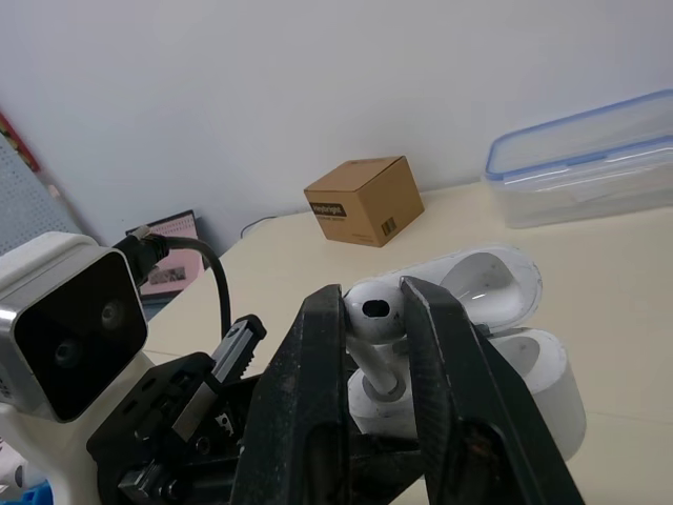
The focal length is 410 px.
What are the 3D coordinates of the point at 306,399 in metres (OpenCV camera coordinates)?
(-0.004, 0.022, 0.061)

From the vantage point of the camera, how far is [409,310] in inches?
3.46

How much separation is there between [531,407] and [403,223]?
1.948 feet

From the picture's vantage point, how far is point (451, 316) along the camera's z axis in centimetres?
7.5

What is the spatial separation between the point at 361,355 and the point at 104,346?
0.275 ft

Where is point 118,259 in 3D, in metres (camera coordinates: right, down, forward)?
(-0.070, 0.002, 0.132)

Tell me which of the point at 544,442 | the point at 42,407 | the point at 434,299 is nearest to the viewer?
the point at 544,442

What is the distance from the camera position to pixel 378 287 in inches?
3.77

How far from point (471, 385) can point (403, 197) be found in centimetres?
59.3

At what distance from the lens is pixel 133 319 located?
0.138 m

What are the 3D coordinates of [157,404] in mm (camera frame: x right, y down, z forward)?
(-55, 46, 124)

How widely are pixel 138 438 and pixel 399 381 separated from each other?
0.251 feet

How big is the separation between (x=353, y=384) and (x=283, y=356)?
0.044 meters

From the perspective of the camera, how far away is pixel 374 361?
0.097 m

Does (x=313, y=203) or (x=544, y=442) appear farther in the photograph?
(x=313, y=203)

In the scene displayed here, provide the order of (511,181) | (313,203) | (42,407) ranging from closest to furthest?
(42,407), (511,181), (313,203)

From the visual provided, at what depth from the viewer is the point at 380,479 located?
0.104 m

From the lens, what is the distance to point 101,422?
13.0 cm

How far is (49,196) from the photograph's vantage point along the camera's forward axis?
124.0cm

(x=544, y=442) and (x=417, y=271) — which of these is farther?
(x=417, y=271)

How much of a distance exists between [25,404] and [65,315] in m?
0.026

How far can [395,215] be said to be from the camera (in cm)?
64.1

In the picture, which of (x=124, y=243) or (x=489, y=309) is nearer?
(x=489, y=309)
